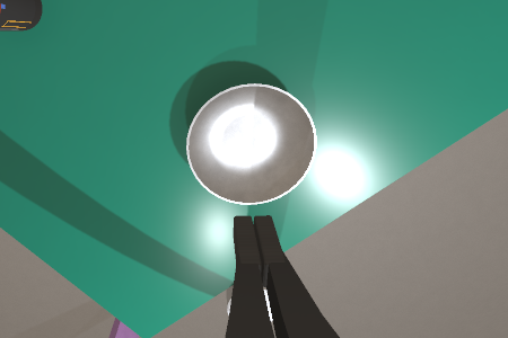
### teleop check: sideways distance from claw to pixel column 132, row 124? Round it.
The TCP must translate sideways to align with pixel column 132, row 124, by 12 cm left.

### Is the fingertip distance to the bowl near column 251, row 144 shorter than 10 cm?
no

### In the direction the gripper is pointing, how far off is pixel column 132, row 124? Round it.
The approach depth from the fingertips to pixel column 132, row 124 is about 30 cm.

